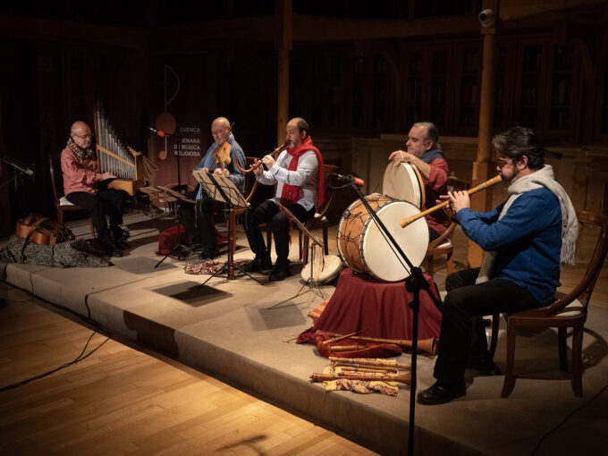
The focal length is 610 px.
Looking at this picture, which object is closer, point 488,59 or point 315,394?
point 315,394

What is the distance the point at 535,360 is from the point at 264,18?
16.4 ft

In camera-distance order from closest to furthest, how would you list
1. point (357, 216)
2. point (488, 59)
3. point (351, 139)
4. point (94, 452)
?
point (94, 452), point (357, 216), point (488, 59), point (351, 139)

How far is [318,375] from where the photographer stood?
321 cm

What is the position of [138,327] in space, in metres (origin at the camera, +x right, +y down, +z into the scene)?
(-1.18, 0.71, 4.36)

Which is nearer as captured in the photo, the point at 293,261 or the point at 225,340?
the point at 225,340

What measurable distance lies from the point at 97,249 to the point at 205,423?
324 centimetres

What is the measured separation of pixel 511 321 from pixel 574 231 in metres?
0.53

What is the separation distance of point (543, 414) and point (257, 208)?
120 inches

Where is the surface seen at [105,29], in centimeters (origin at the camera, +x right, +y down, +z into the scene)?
(-256, -256, 786)

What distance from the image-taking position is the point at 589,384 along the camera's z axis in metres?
3.19

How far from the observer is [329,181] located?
6977mm

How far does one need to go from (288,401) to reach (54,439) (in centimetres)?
120

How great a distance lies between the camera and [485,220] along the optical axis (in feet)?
10.7

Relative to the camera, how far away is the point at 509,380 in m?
3.02

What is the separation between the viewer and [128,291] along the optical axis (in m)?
4.86

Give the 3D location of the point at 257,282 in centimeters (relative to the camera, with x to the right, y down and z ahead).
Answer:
(-38, 45, 503)

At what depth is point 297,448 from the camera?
2.92 m

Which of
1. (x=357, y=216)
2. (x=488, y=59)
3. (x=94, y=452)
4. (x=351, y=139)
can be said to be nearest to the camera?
(x=94, y=452)

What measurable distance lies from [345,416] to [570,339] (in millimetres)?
1659

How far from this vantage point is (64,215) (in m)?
7.91

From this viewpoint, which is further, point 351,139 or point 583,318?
point 351,139

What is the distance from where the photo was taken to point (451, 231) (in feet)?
14.6
